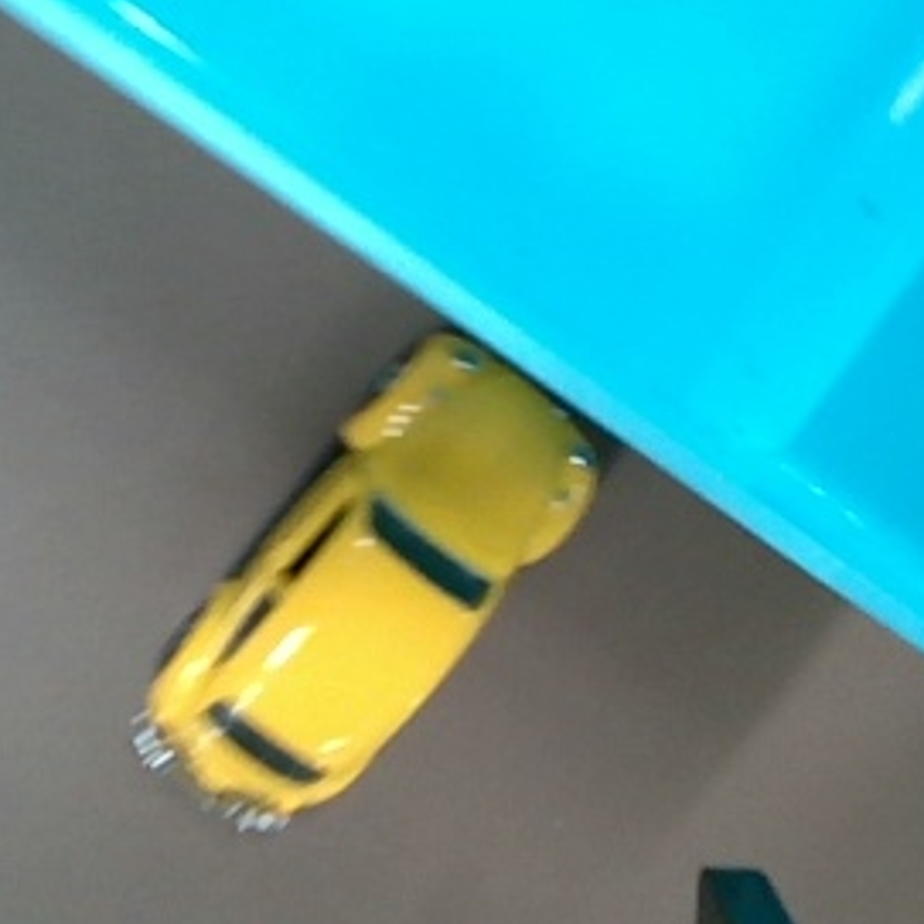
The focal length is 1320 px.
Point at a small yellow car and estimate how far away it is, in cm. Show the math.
Location: (455, 479)
Endpoints: (274, 519), (450, 666)
Apparent size = √((450 - 274)² + (666 - 519)²) = 229 px
Physical size ≈ 4.8 cm
Depth = focal length · physical size / apparent size = 1320 · 4.8 / 229 = 27.7 cm
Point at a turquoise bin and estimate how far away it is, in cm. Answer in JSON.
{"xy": [895, 35], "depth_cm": 28.2}
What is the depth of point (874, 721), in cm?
30.5
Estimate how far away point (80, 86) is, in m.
0.268
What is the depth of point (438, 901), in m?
0.303
